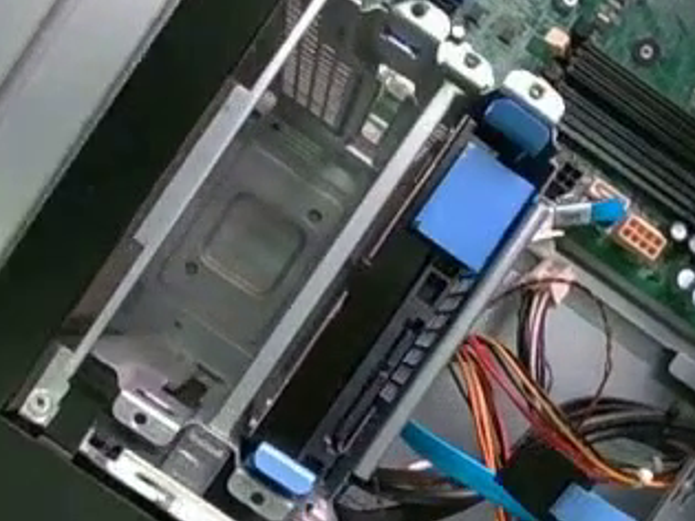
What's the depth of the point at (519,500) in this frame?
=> 25.5 cm
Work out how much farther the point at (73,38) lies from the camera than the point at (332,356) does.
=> 15.2 cm
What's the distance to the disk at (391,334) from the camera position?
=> 22.5 cm
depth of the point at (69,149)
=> 37.2 cm
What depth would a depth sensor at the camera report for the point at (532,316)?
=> 35.3 cm
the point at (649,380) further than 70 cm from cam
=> No
